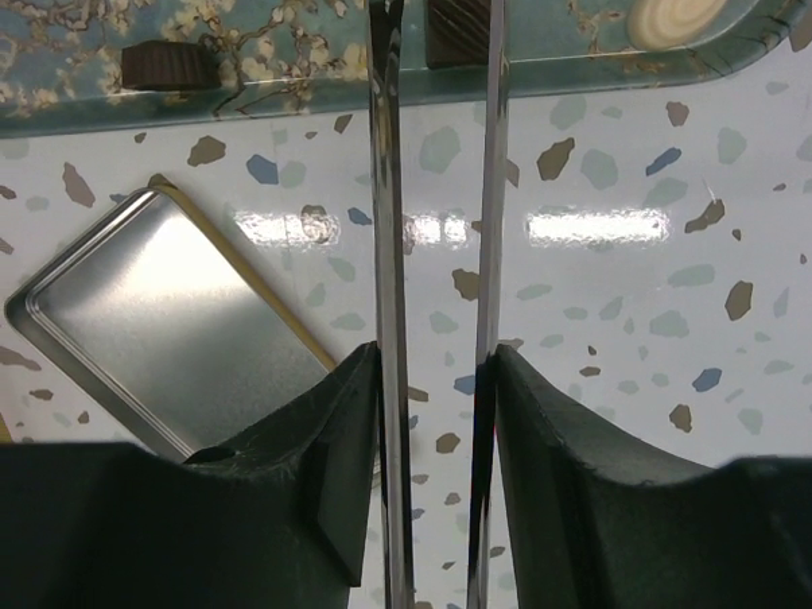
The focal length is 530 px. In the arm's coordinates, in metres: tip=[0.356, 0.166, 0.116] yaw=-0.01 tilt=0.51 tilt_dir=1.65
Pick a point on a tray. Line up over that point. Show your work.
Tray: pixel (151, 311)
Spot straight below the gripper: (450, 251)
Gap right in the picture ≈ -0.153 m
Gap up in the picture ≈ -0.034 m
Picture right, in the arm's axes = (cos(yaw), sin(yaw)) = (cos(-0.01), sin(-0.01)) = (1.000, -0.010)
Picture up, in the arm's axes = (-sin(yaw), cos(yaw)) = (0.010, 1.000)
Move = gap right × picture right + gap up × picture up = -0.153 × (1.000, -0.010) + (-0.034) × (0.010, 1.000) = (-0.153, -0.032) m
Target = tip + move = (0.356, 0.166) + (-0.153, -0.032) = (0.203, 0.134) m
Length of the move = √((-0.153)² + (-0.032)²) = 0.156 m
Lined up already (within 0.02 m)? 0.156 ≥ 0.02, so no
